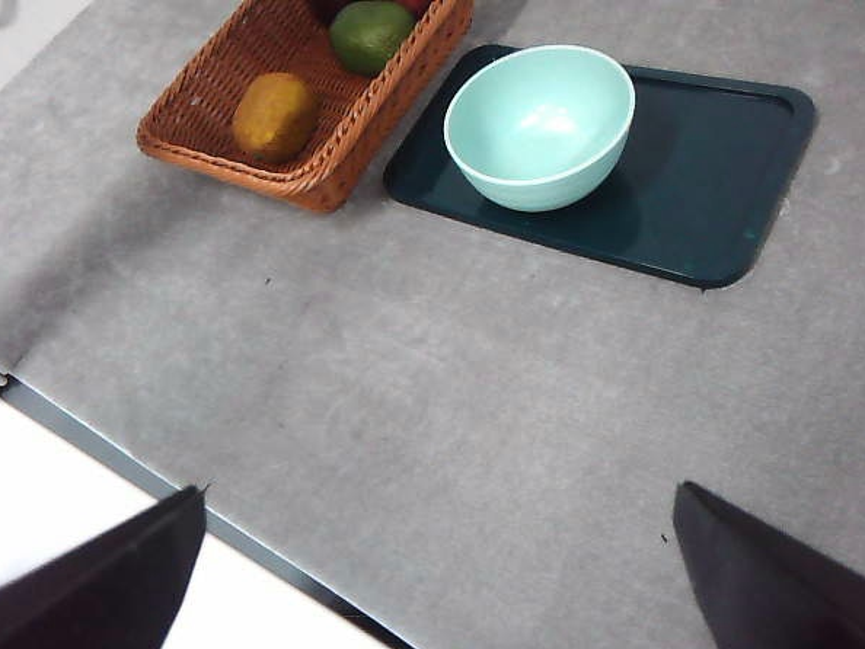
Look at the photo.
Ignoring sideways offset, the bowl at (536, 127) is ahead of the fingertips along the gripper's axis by 39.0 centimeters.
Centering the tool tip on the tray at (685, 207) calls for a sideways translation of 15.5 centimeters to the right.
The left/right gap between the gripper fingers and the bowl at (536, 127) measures 6.9 centimeters to the right.
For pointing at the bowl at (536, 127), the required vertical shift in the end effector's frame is up.
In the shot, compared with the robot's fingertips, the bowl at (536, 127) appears higher.
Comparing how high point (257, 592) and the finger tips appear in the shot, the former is lower.
